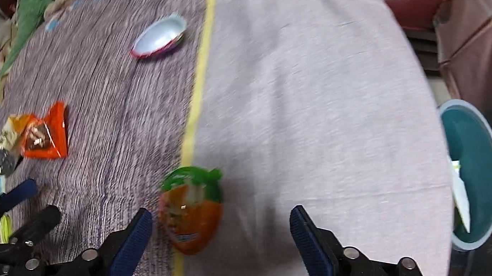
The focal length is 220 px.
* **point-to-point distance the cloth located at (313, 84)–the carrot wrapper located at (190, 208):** 0.151 meters
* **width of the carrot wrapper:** 0.048 meters
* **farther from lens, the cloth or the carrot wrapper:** The cloth
